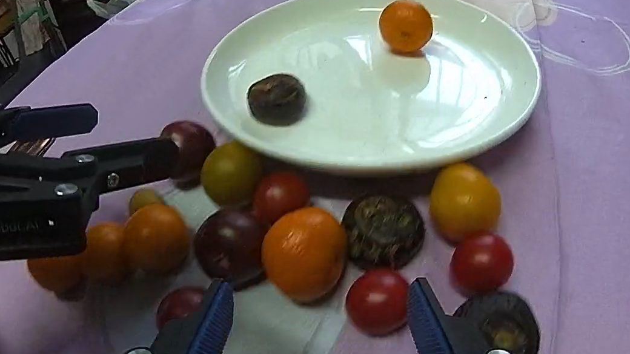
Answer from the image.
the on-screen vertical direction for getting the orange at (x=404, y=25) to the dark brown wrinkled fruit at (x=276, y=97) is down
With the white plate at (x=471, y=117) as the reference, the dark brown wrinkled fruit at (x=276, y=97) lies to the left in the picture.
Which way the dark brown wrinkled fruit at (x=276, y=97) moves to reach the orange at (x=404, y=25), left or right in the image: right.
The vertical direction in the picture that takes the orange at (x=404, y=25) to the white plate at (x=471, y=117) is down.
